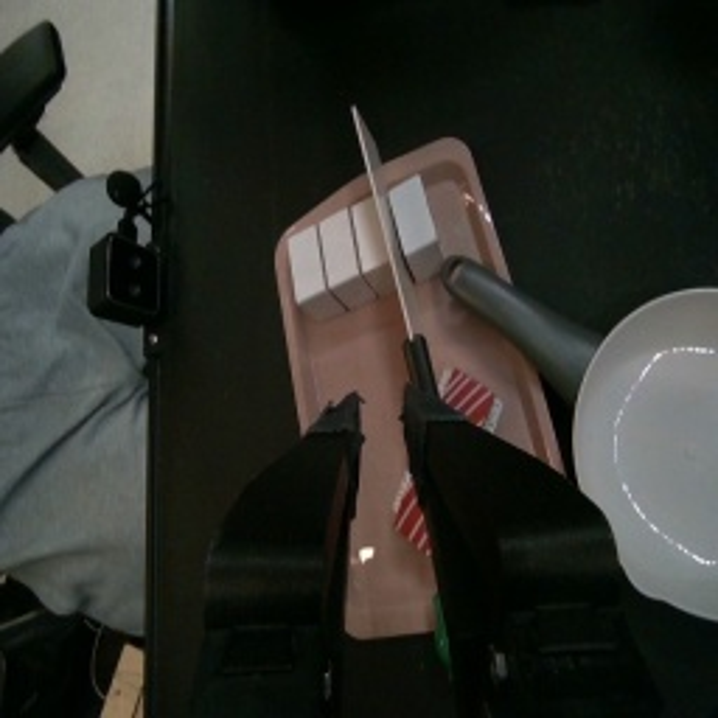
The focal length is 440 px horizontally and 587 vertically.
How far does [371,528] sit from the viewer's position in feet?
0.894

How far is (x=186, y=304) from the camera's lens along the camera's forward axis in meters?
0.362

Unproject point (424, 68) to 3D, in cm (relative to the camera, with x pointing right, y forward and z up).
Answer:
(4.6, 31.8, 15.7)

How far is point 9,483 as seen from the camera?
44.8 centimetres

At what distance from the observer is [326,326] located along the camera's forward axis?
309 millimetres

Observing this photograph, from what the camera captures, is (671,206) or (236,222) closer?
(671,206)

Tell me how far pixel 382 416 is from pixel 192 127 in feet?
0.903

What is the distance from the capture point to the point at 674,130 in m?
0.248

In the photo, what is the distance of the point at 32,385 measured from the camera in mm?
468

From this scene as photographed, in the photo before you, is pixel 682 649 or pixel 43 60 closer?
pixel 682 649

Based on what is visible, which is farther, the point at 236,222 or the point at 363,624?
the point at 236,222

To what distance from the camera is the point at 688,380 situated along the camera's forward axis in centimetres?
21.9

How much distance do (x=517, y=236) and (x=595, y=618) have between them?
0.224 metres

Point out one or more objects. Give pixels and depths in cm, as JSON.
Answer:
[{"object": "glossy round white plate", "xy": [652, 424], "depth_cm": 22.2}]

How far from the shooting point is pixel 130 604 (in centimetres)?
47.1

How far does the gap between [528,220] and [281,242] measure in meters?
0.172

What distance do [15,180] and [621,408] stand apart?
1.891 metres

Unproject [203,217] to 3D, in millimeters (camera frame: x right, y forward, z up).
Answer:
(-135, 374, 90)
